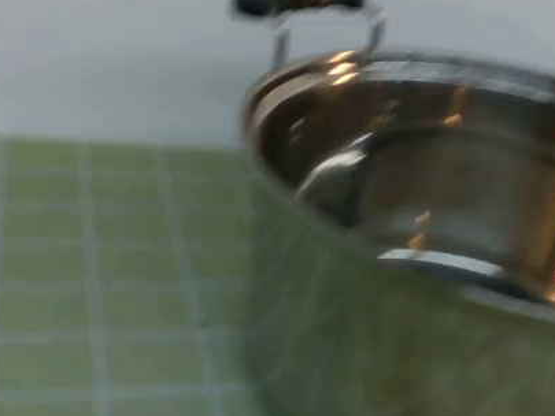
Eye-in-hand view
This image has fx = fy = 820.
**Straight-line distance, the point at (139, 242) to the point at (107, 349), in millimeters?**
104 millimeters

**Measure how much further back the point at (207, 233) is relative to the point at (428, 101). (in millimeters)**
92 millimeters

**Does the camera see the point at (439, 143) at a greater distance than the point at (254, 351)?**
yes

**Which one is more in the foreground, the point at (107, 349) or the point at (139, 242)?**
the point at (107, 349)

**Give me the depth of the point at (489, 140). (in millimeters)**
458 millimeters

